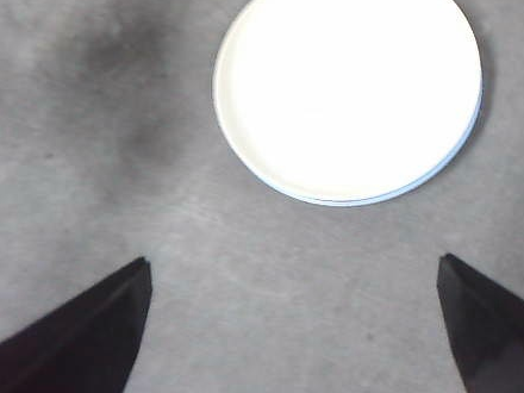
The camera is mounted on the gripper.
The left/right displacement of the white plate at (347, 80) relative to the tool tip is 43 mm right.
The white plate lies ahead of the gripper tips, along the gripper axis, by 321 mm.
